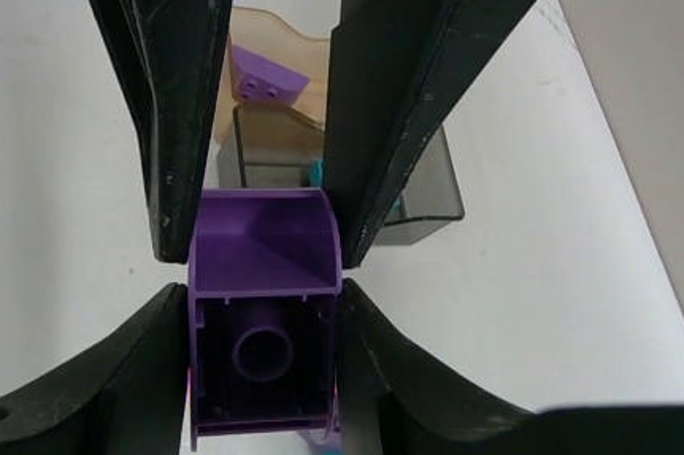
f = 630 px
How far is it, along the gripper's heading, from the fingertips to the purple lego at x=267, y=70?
Approx. 11.8in.
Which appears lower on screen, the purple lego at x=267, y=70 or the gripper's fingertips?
The gripper's fingertips.
